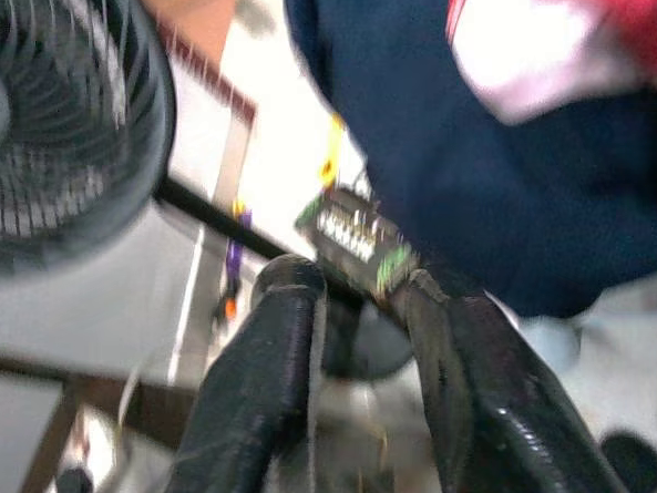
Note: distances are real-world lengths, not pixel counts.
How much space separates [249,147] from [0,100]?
854 mm

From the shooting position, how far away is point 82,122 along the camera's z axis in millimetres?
328

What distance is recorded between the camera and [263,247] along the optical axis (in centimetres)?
62.8

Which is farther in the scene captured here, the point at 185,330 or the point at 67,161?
the point at 185,330

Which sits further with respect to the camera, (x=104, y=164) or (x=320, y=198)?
(x=320, y=198)

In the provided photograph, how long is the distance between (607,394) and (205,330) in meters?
0.793

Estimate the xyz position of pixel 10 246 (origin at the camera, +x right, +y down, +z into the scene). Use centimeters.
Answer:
(-23.3, 0.0, 33.0)

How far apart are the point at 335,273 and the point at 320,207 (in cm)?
12.9

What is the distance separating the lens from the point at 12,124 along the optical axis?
309mm

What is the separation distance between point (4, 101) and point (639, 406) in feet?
2.596

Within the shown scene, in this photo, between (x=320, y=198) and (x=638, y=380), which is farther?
(x=320, y=198)

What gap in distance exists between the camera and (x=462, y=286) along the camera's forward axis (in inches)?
3.17

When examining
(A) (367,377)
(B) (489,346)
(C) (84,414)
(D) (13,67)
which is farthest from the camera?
(A) (367,377)

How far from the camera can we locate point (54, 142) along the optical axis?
326 mm

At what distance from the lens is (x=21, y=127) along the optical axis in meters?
0.312

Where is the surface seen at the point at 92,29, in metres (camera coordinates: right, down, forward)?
(-0.159, -0.147, 0.304)

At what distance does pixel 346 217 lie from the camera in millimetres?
827

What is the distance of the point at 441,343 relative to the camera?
71mm

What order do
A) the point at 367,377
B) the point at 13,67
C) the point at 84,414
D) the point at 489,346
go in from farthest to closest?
the point at 367,377
the point at 84,414
the point at 13,67
the point at 489,346

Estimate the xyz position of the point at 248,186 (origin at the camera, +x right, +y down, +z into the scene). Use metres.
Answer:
(-0.194, -0.146, 1.099)

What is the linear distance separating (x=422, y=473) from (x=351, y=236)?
0.418m

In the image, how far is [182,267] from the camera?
1.006 meters

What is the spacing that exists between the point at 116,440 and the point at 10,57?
39.6 centimetres
